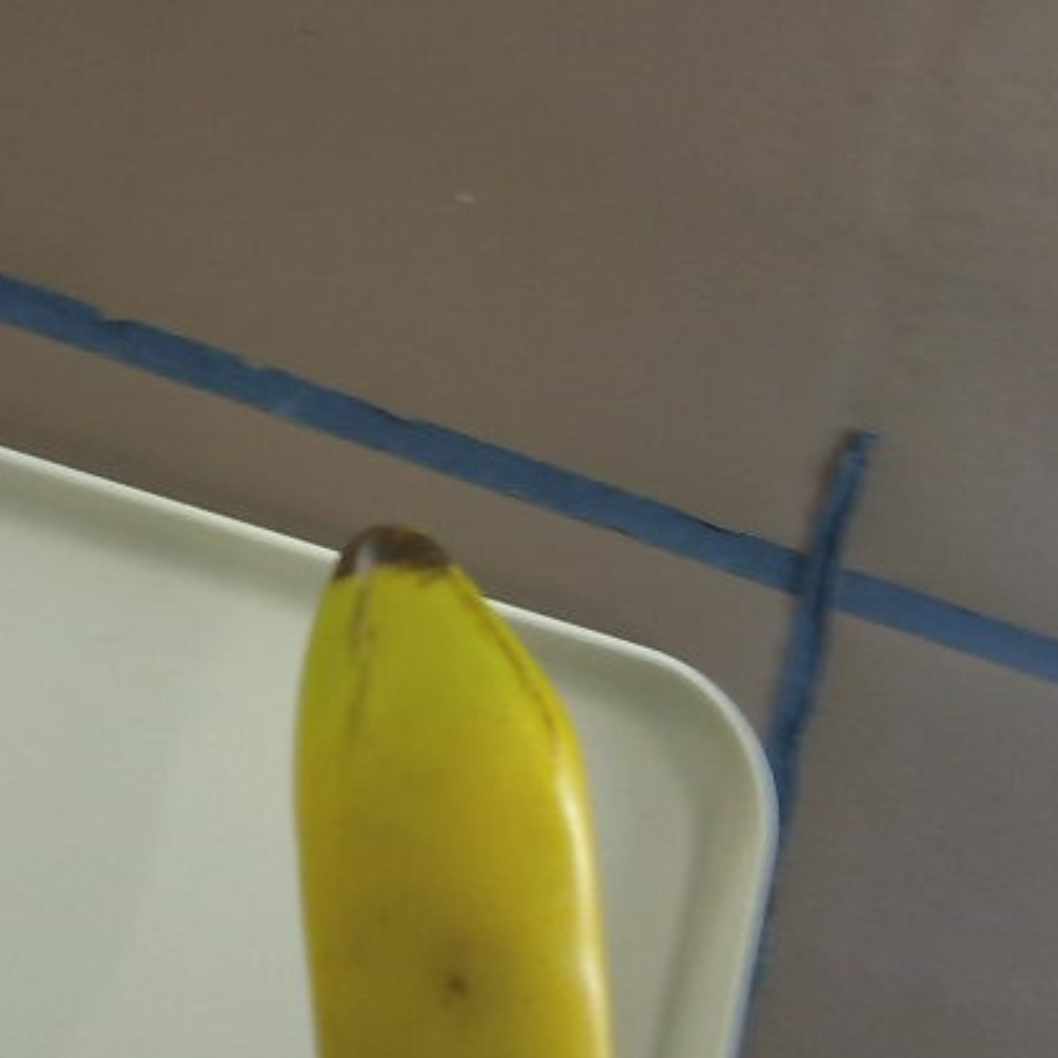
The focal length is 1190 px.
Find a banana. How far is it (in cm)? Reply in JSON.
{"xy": [454, 936], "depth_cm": 11.2}
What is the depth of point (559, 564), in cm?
27.2
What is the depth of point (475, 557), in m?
0.27
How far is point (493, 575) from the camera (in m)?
0.27
